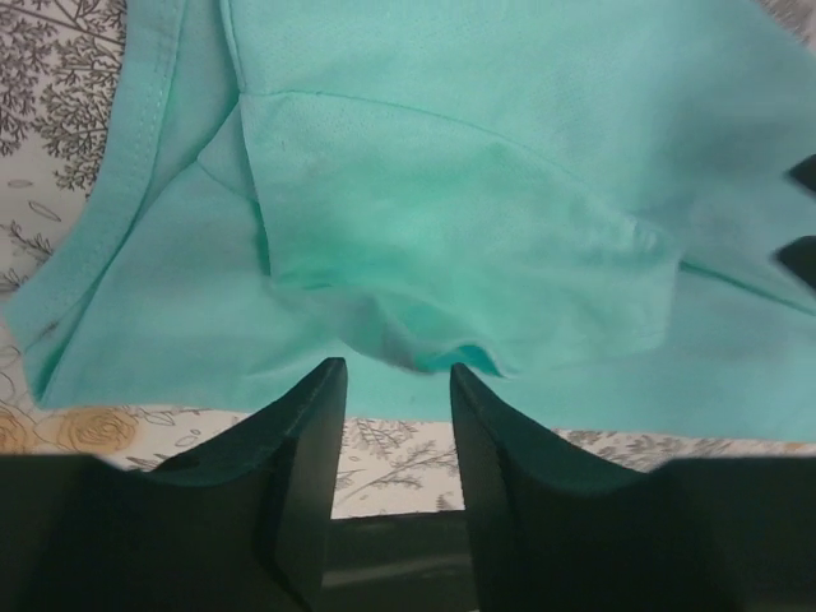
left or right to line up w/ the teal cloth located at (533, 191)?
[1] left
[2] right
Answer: 2
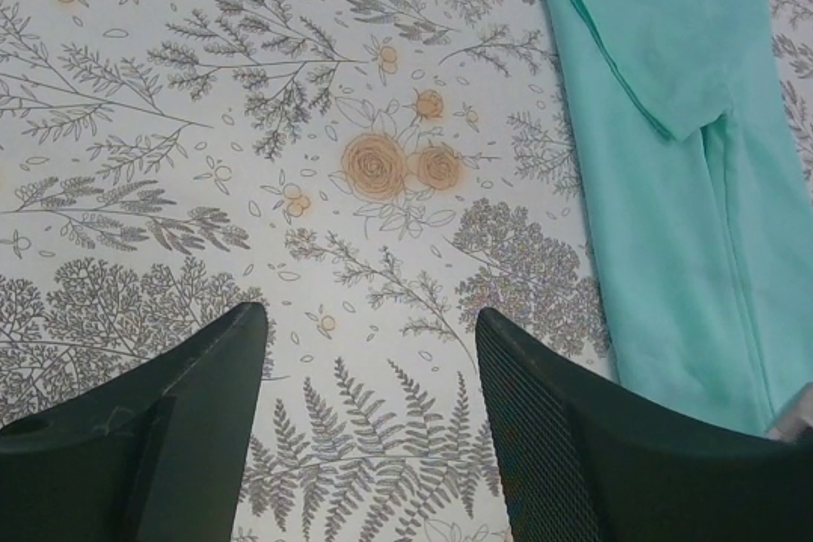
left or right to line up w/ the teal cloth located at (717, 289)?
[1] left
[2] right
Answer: 2
